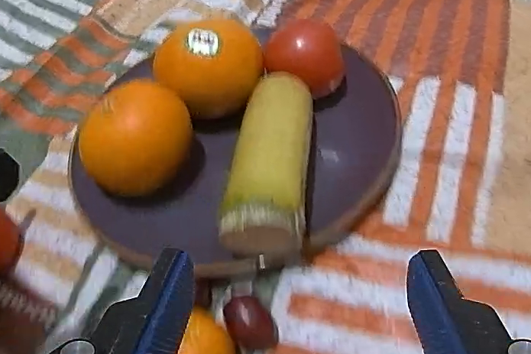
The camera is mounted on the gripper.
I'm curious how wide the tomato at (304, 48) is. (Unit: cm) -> About 4.8 cm
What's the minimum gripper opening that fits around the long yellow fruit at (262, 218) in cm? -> About 3.4 cm
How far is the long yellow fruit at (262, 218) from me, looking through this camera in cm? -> About 18.3 cm
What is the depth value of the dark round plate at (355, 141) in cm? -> About 25.5 cm
